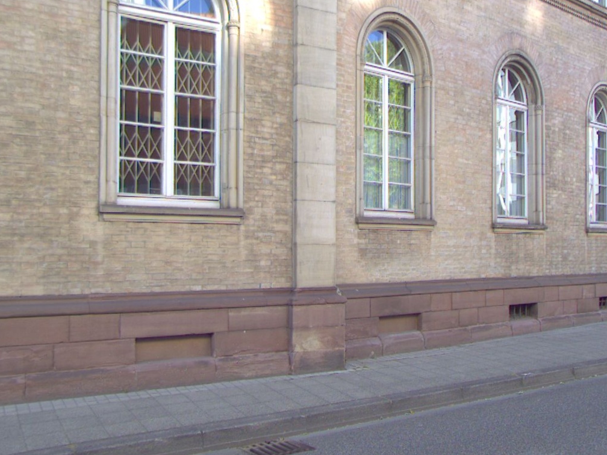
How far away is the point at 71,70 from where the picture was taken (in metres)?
5.81

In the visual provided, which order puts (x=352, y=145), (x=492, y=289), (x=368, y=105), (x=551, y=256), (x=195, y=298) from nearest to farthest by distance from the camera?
(x=195, y=298)
(x=352, y=145)
(x=368, y=105)
(x=492, y=289)
(x=551, y=256)

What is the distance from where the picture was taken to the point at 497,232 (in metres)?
9.81

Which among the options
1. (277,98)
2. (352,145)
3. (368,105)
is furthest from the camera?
(368,105)

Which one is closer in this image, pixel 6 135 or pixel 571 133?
pixel 6 135

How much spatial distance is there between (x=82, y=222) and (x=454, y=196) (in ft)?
18.3

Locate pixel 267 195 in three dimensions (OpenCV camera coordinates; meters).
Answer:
(-0.42, -0.36, 6.84)

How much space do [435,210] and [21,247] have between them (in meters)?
5.72

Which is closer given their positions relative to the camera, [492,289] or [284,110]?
[284,110]

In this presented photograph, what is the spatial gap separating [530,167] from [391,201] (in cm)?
331

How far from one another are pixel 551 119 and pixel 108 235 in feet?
27.6

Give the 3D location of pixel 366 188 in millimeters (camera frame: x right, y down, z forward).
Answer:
(908, -536, 8559)

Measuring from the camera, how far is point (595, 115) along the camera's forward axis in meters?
12.7

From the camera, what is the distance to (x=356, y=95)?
313 inches

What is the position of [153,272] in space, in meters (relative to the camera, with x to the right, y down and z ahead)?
(-1.56, 0.45, 6.18)

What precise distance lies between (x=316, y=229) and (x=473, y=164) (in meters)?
3.62

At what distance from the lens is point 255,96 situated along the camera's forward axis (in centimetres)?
680

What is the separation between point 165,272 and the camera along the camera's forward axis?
6.25 meters

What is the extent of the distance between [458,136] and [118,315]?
5.83 m

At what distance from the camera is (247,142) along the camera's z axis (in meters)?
6.73

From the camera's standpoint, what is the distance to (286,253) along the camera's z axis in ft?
22.8

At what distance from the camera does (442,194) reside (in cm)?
899

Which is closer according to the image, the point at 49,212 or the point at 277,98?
the point at 49,212
